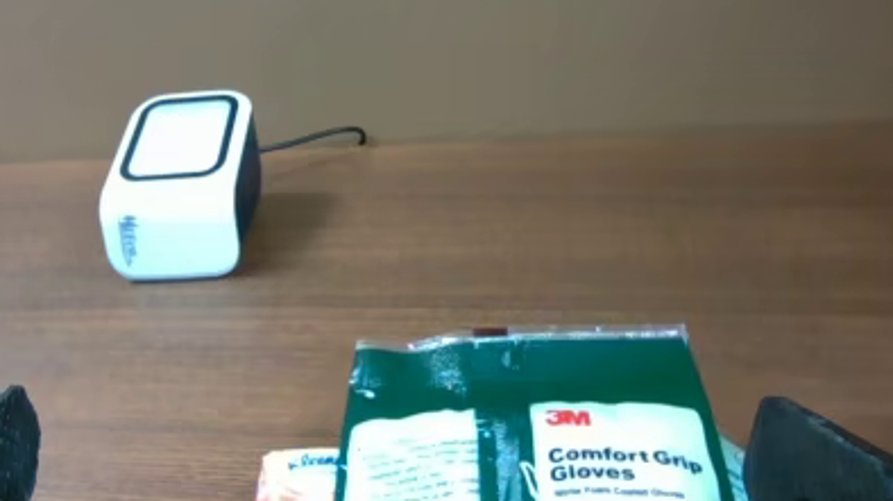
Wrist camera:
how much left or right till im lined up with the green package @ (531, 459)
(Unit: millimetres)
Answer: right by 47 millimetres
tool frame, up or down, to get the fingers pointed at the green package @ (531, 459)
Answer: down
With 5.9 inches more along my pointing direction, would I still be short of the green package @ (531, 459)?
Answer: no
